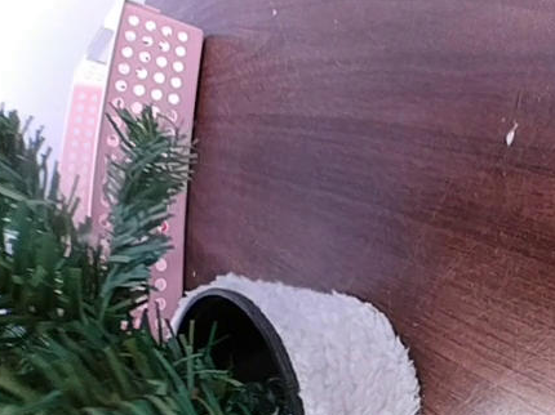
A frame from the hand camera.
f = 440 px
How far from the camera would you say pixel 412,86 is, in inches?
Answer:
7.2 in
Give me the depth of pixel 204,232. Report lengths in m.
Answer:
0.323 m
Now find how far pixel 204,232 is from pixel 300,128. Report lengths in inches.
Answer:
4.7 in
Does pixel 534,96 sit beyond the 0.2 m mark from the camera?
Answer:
No
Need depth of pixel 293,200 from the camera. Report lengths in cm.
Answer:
24.1 cm
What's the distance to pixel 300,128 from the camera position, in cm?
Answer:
24.4 cm
